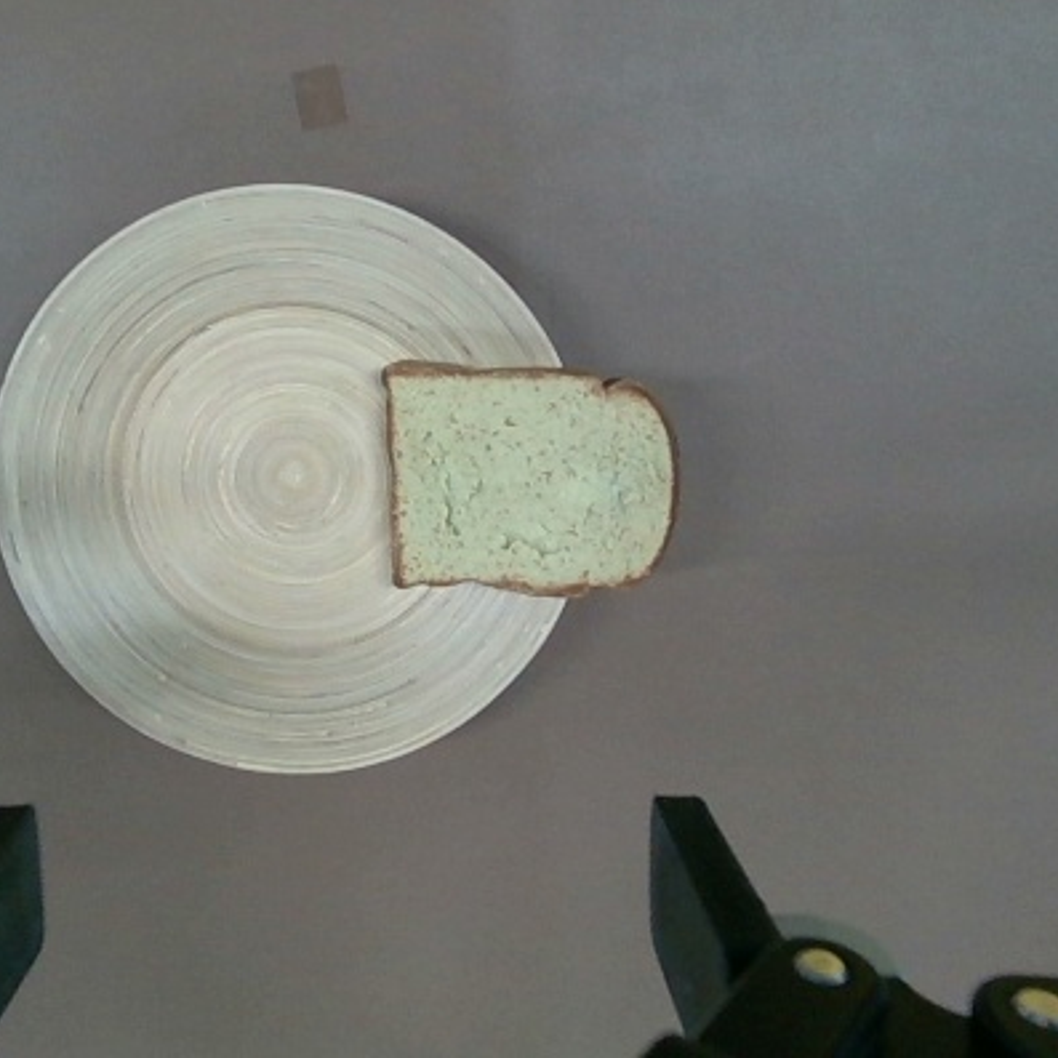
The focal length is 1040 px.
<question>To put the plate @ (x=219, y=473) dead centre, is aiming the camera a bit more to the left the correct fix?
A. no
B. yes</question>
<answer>B</answer>
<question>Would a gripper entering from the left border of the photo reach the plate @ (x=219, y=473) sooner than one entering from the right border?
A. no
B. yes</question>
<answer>B</answer>
